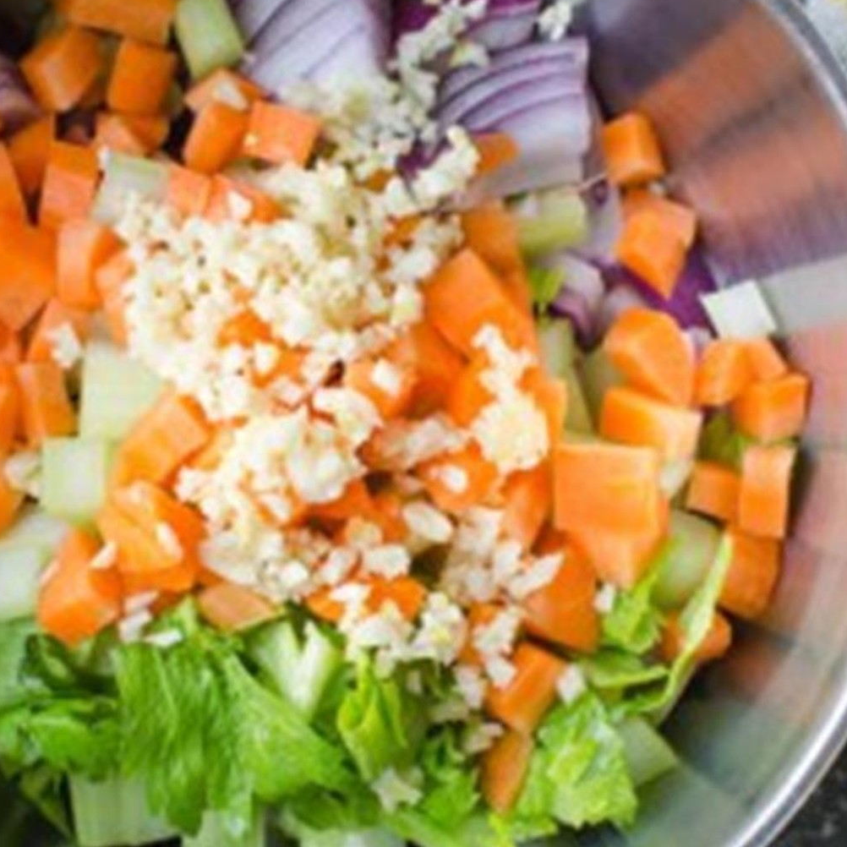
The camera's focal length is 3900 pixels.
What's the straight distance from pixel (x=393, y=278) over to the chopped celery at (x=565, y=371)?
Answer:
49 millimeters
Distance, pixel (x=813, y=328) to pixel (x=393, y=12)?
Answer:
110 millimeters
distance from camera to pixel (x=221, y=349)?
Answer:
769 millimeters
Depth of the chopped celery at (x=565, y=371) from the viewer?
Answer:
811 millimeters
